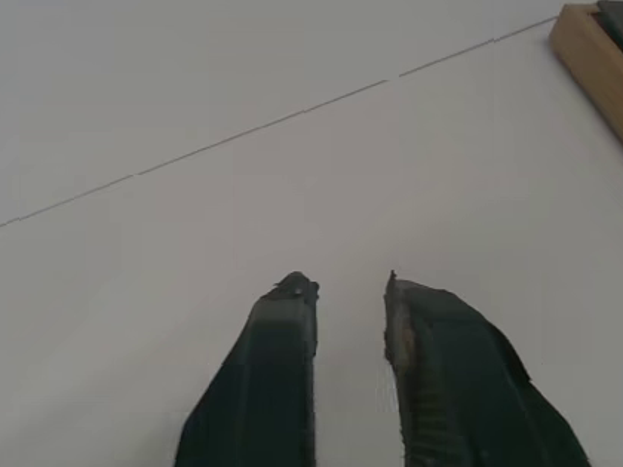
Query: How far is point (x=414, y=315) away from point (x=54, y=243) in centimeters? Tell me briefly.
Result: Estimated: 14.8 centimeters.
Query: Find the distance between point (x=54, y=243) and the camera. In centimeters, please. Answer in a sentence.
Result: It's 19.0 centimeters away.
Query: In this picture, how far from the camera is point (x=576, y=104) in centimeters? Tell me briefly.
Result: 28.3 centimeters or so.
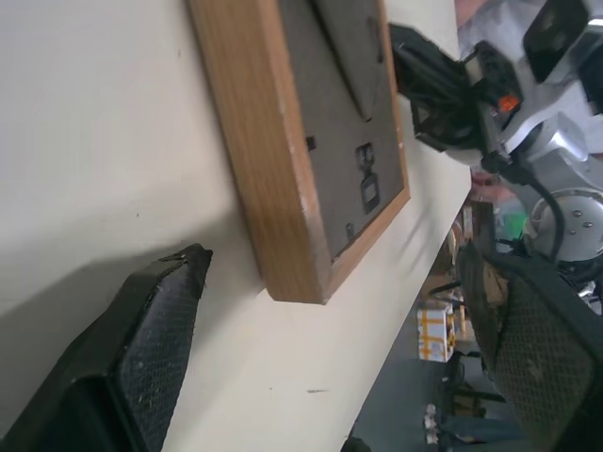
Query: How far is point (x=113, y=266) away from point (x=166, y=154) in centimeters? Tell me briefly.
Result: Estimated: 3.1 centimeters.
Query: Find the distance between point (x=195, y=202) and the camera. In centimeters, please. Answer in a sentence.
Result: It's 10.4 centimeters away.
Query: In this picture, how far from the camera is point (x=229, y=357) in centimeters? Tell me briefly.
Result: 11.4 centimeters or so.
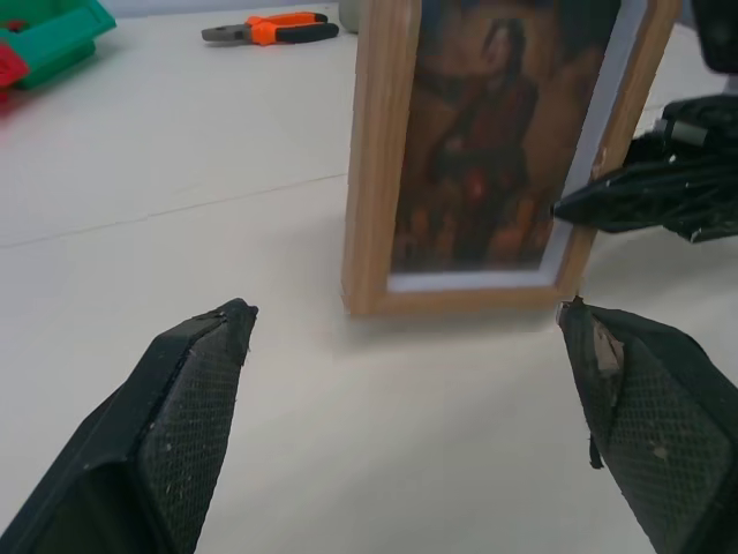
Query: How far is point (x=632, y=316) away from point (x=494, y=204) in centimeters? Tell me briefly.
Result: Estimated: 13.9 centimeters.
Query: Find the distance between point (x=181, y=374) and the camera. In centimeters, please. Answer in a sentence.
Result: It's 6.8 centimeters away.
Query: In this picture, how far from the camera is point (x=494, y=204) in centimeters? Tell me briefly.
Result: 21.3 centimeters or so.
